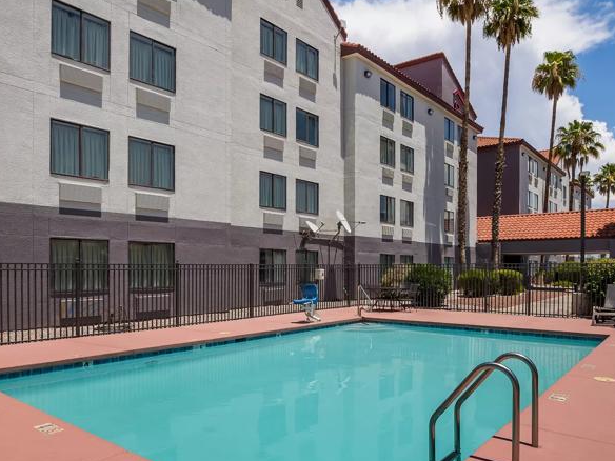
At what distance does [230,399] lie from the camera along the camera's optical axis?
27.6ft

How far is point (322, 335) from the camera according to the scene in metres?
15.1

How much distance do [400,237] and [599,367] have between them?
68.7 feet

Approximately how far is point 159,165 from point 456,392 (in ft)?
48.7

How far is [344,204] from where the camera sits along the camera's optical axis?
1015 inches

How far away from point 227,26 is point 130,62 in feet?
15.9

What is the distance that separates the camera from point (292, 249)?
2240cm

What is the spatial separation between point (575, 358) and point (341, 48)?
19.7 m

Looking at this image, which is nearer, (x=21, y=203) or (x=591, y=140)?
(x=21, y=203)

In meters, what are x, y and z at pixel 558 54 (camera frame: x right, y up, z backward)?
(19.52, 13.59, -39.06)

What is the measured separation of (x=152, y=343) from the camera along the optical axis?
11.6 m

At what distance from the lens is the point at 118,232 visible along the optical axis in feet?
51.8

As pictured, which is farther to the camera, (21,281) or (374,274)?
(374,274)

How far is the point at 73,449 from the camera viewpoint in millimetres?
4763

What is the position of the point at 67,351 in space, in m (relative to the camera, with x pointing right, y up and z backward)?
(-5.17, -2.62, -10.48)

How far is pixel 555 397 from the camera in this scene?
21.6ft

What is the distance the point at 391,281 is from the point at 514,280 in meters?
7.82

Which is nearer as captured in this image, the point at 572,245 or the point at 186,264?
the point at 186,264

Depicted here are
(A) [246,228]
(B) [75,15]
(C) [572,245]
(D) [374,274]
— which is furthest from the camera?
(C) [572,245]

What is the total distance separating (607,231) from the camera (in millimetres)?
30941

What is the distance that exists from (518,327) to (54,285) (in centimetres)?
1365

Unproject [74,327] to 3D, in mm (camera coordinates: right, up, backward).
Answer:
(-6698, -2822, -14002)

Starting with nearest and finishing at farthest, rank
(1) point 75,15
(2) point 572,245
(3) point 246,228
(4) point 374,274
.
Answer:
(1) point 75,15 → (3) point 246,228 → (4) point 374,274 → (2) point 572,245
